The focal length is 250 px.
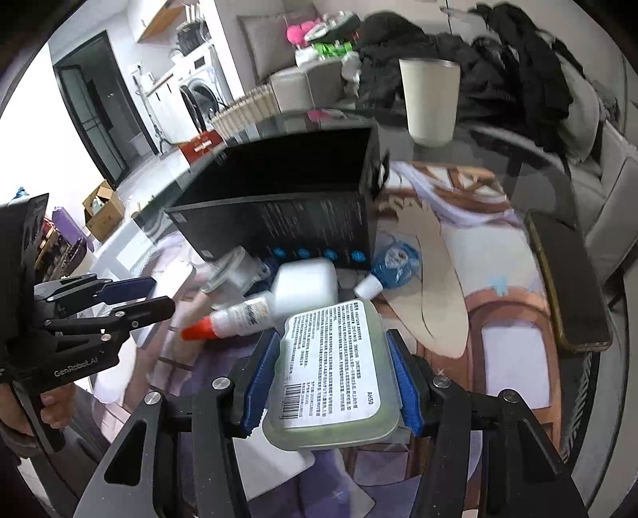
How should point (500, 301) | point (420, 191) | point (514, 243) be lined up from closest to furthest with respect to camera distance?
point (500, 301) < point (514, 243) < point (420, 191)

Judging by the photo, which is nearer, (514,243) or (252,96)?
(514,243)

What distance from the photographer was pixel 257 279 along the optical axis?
181mm

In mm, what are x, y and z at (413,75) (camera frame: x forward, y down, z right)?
(219, -255, 105)

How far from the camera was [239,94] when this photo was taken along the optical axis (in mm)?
1089

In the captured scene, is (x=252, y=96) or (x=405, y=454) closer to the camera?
(x=405, y=454)

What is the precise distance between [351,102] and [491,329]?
90.2 centimetres

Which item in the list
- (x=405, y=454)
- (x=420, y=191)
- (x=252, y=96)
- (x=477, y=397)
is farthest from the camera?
(x=252, y=96)

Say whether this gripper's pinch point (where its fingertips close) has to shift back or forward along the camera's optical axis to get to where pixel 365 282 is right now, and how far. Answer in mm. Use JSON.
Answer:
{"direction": "forward", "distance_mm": 41}

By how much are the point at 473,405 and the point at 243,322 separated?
14.9 cm

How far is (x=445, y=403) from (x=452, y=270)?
13.5cm

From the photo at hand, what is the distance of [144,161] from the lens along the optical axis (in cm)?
222.1

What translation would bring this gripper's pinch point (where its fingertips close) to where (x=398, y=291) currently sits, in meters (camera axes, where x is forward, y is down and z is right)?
(0.046, -0.025, 0.049)

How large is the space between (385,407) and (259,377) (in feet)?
0.16

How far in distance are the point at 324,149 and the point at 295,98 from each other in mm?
693

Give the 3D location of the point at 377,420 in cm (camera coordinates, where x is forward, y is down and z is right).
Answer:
(7.2, 4.9, 1.6)

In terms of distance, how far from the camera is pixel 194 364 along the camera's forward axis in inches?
6.60

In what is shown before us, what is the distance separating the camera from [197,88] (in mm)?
1063

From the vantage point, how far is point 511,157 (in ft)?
0.90

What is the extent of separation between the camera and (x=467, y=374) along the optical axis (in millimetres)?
131

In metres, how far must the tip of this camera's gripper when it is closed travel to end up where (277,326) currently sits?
0.06

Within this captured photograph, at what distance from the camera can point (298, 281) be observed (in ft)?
0.54

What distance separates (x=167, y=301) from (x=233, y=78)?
4.962ft

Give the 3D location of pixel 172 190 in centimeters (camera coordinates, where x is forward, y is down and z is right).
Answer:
(40.1, -17.5, -32.1)

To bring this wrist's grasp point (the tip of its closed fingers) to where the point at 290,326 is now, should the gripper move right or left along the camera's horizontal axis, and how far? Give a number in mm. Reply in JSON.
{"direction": "left", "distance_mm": 23}

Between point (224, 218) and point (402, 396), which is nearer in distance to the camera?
point (402, 396)

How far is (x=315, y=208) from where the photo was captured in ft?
0.48
